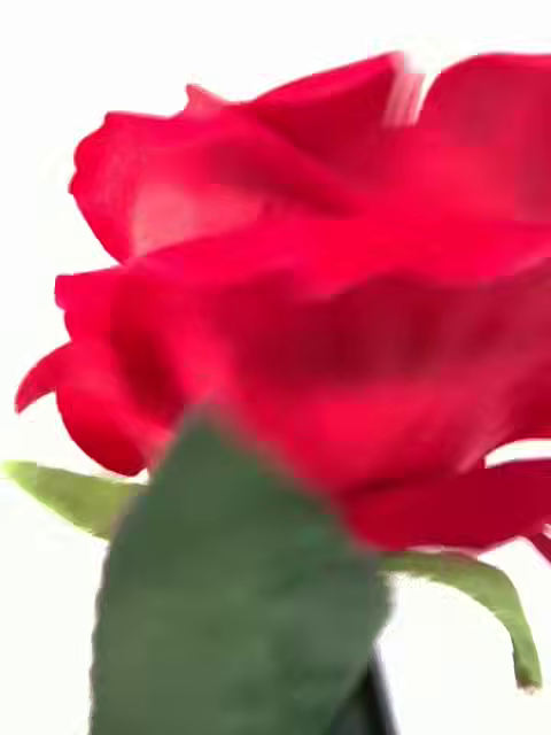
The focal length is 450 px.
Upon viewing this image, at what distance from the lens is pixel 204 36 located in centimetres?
12.7

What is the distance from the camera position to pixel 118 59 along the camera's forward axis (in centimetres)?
13.0

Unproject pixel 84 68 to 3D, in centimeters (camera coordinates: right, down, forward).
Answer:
(-5.5, -8.8, 13.1)

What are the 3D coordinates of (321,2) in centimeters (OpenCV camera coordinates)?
(1.3, -10.1, 12.3)

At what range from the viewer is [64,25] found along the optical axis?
0.436 ft

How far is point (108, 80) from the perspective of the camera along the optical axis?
130mm

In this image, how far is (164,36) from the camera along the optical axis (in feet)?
0.421

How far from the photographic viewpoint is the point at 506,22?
0.119 meters

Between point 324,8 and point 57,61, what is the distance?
0.259ft

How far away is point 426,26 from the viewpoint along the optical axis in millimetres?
121

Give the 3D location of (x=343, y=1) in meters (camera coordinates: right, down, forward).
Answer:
(0.019, -0.100, 0.122)

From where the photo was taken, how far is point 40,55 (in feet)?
0.437

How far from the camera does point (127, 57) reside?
0.129m
